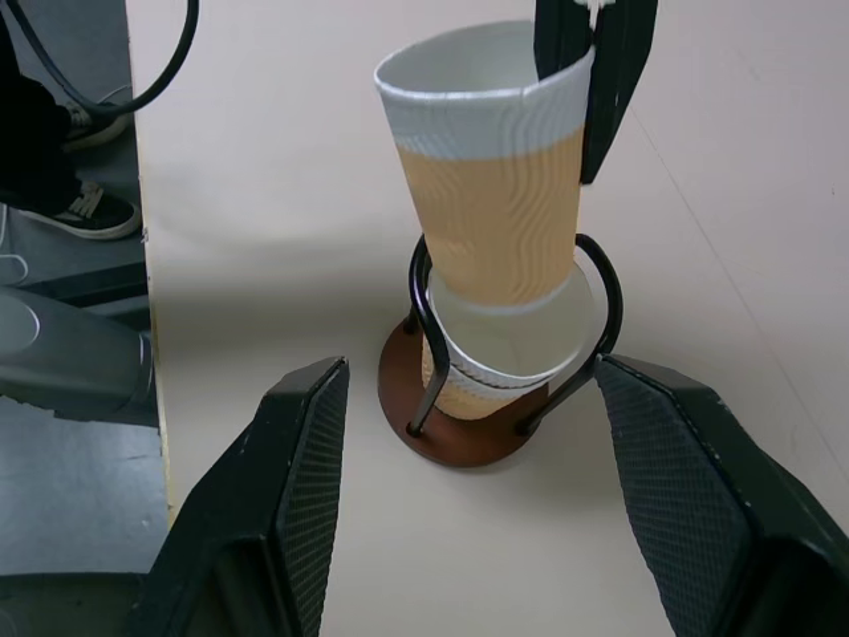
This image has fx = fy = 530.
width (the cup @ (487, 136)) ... 48 mm
